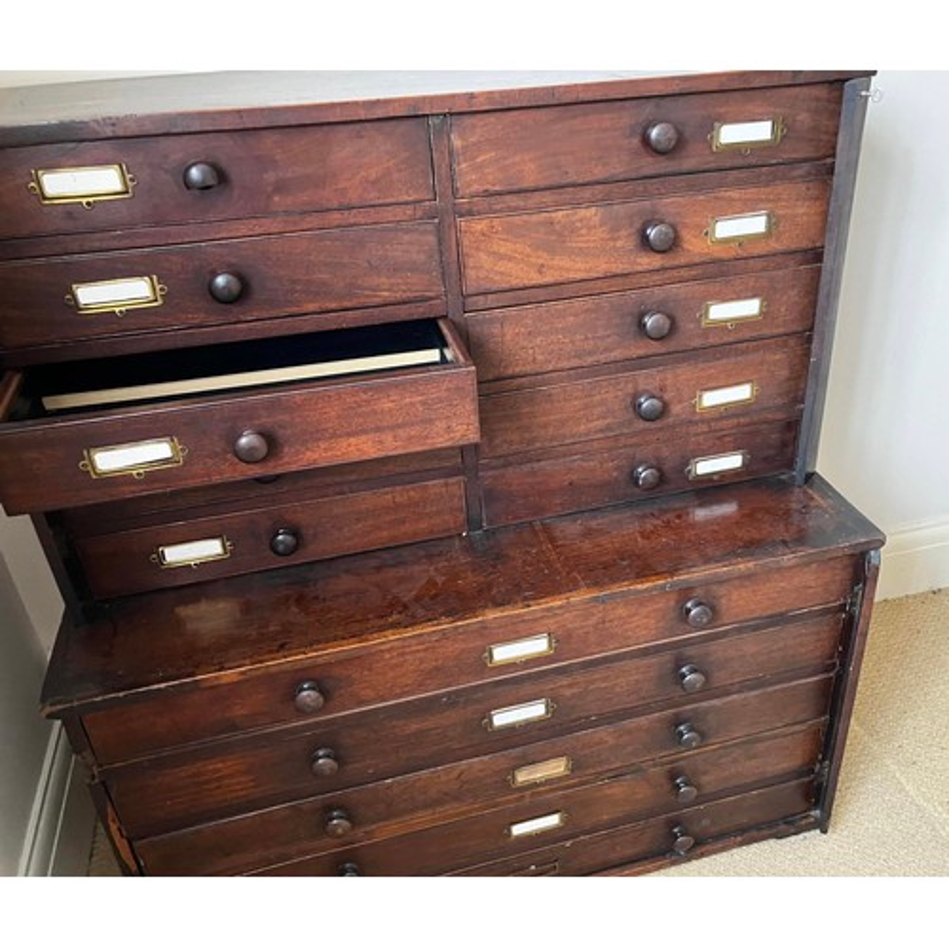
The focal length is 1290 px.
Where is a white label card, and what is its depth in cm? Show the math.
Location: (133, 456)
Opposite edges: (92, 462), (177, 452)
Apparent size = √((177 − 92)² + (462 − 452)²) = 86 px
Actual size ≈ 6.2 cm
Depth = focal length × actual size ÷ apparent size = 1290 × 6.2 ÷ 86 = 93.0 cm
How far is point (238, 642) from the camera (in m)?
1.00
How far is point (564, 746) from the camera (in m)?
1.11
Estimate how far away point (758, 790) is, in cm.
120.5
